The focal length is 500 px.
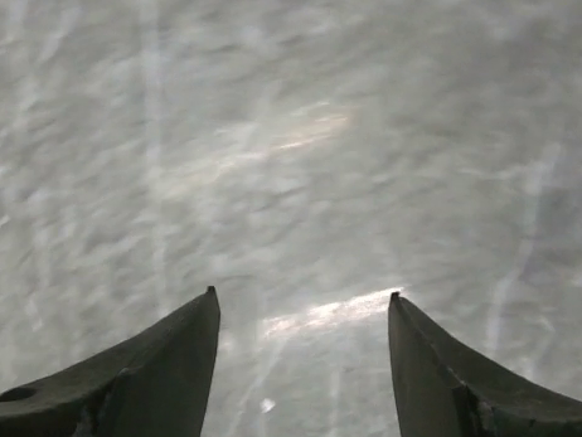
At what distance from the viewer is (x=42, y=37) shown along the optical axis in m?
0.341

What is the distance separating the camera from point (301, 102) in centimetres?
28.4

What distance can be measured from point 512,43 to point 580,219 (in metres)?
0.094

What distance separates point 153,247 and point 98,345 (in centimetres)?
9.8

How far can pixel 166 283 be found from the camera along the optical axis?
0.341 metres

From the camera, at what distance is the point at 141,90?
0.321 m

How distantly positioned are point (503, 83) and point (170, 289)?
0.241 m

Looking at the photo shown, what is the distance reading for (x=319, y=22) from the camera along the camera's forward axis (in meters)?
0.273

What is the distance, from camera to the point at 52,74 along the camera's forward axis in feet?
1.127

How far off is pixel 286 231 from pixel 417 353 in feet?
0.671

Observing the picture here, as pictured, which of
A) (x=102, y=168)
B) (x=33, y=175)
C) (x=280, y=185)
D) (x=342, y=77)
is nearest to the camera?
(x=342, y=77)

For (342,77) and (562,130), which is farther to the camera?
(342,77)

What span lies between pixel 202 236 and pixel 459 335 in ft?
0.558

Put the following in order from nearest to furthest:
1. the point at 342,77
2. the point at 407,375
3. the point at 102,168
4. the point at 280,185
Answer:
1. the point at 407,375
2. the point at 342,77
3. the point at 280,185
4. the point at 102,168

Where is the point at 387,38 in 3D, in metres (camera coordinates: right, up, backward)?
(0.051, 0.094, -0.261)

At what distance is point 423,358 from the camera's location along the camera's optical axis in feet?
0.309

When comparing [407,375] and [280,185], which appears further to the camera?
[280,185]

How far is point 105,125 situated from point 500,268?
26.2 cm

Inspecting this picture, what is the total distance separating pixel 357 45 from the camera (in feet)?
0.878

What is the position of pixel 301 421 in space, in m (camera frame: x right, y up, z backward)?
(0.007, -0.135, -0.323)

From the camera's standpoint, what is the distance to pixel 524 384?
0.079 m

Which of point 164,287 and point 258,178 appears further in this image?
point 164,287

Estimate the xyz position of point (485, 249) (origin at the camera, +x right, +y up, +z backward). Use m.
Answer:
(0.105, -0.017, -0.261)
